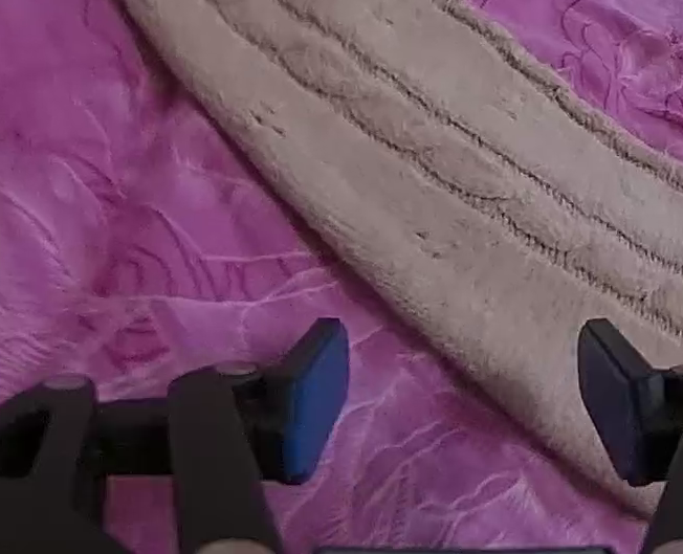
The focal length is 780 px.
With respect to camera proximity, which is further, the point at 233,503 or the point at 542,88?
the point at 542,88

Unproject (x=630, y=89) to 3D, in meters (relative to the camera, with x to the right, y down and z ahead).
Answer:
(0.107, -0.069, 0.270)

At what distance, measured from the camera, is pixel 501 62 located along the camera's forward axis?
0.24 metres

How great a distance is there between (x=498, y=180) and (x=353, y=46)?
59 mm

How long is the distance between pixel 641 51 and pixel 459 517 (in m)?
0.21

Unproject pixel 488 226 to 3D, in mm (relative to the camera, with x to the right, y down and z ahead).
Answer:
(39, -13, 206)

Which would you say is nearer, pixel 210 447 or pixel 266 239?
pixel 210 447

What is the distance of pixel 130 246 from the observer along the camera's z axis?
0.18 metres

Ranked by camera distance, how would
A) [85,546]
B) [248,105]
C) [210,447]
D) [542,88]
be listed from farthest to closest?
1. [542,88]
2. [248,105]
3. [210,447]
4. [85,546]

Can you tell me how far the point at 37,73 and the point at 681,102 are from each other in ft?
0.75

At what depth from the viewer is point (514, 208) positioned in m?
0.21

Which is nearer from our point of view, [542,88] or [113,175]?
[113,175]

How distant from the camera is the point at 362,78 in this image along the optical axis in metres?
0.22

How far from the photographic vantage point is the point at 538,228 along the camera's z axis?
0.21 meters

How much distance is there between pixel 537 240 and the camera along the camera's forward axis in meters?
0.21

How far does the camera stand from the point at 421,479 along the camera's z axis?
16.9 centimetres

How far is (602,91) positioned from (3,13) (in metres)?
0.20

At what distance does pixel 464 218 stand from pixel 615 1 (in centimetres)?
15.4

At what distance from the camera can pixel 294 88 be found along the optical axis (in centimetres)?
21.3

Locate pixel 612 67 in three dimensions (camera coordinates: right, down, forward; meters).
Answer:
(0.102, -0.078, 0.273)

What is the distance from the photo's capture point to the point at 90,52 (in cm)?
20.6

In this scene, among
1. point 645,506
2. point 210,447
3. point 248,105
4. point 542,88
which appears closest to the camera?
point 210,447

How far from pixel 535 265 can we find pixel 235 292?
8.0 cm
